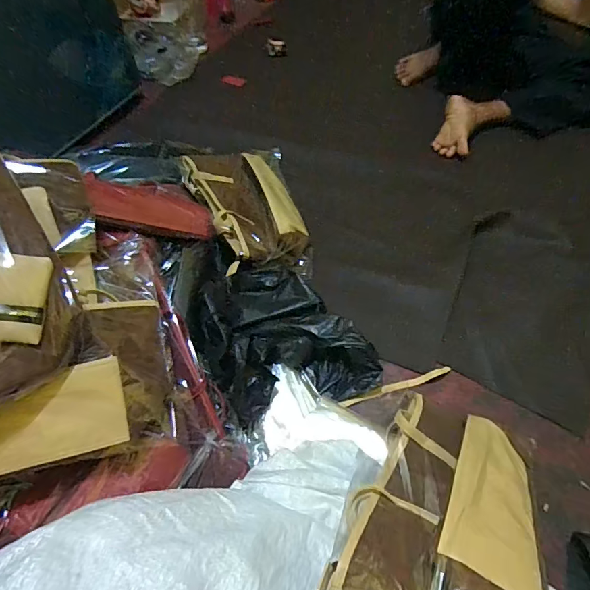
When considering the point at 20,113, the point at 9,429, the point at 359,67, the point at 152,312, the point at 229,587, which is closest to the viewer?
the point at 229,587

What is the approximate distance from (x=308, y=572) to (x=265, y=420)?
10.16 inches

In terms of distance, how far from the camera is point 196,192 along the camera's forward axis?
1.011 m

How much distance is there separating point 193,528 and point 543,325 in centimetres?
72.2

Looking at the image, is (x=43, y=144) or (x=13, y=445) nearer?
(x=13, y=445)

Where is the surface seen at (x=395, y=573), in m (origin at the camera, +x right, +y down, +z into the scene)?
(0.097, 0.269, 0.414)

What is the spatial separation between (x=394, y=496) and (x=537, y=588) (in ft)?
0.514

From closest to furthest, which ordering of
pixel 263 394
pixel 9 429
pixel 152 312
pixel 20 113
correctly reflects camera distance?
pixel 9 429 < pixel 152 312 < pixel 263 394 < pixel 20 113

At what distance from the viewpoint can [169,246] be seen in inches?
33.39

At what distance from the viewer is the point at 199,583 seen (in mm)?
425

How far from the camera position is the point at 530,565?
0.438 metres

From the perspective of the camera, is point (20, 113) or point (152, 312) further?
point (20, 113)

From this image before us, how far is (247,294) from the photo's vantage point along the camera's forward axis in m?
0.819

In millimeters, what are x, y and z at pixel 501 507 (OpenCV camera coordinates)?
(237, 244, 493)

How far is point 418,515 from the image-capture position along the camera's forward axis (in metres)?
0.476

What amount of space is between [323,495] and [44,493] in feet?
1.203

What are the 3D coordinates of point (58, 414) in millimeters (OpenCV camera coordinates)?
(-294, 148, 532)

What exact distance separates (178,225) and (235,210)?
0.128m

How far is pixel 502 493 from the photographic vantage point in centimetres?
51.6

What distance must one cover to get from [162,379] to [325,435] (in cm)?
28.0

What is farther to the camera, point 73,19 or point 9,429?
point 73,19

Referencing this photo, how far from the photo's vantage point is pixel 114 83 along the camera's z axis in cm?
122.6

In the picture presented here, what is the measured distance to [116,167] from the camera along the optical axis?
106.7 cm
